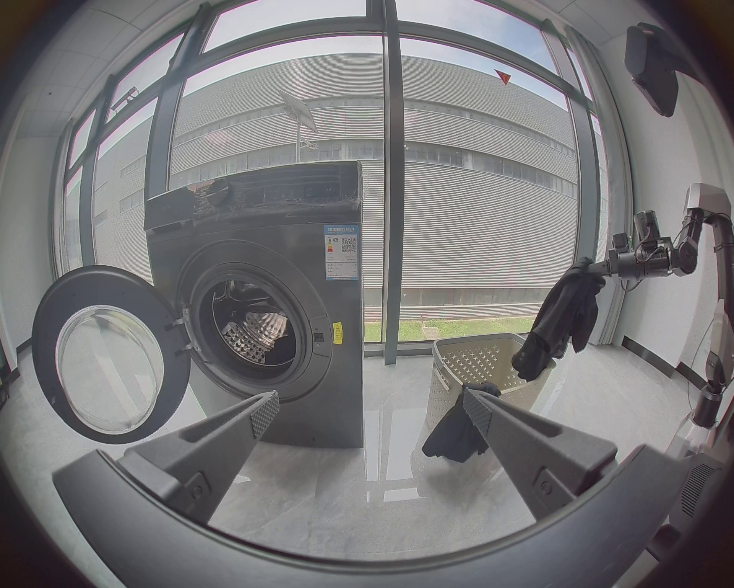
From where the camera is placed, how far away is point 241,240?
0.37m

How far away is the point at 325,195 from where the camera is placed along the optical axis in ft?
1.13

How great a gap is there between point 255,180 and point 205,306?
356 millimetres

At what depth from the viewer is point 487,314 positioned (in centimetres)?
116.2

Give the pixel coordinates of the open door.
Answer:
(107, 367)

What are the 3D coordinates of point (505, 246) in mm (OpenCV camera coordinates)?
(834, -281, 1026)

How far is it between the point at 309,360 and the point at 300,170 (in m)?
0.42

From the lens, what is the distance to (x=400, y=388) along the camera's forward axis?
0.90 m

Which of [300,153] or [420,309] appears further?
[420,309]

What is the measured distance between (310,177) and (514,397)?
752 mm

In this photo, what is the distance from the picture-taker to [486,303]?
44.73 inches

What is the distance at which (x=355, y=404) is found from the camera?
50.6 cm

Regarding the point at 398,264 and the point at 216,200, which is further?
the point at 398,264

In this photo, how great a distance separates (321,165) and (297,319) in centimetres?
32.5

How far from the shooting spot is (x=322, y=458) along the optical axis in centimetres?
54.4

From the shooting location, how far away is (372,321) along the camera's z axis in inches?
44.54

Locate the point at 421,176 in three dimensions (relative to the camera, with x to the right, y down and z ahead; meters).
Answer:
(0.283, -0.596, 0.904)

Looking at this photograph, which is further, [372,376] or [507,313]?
[507,313]
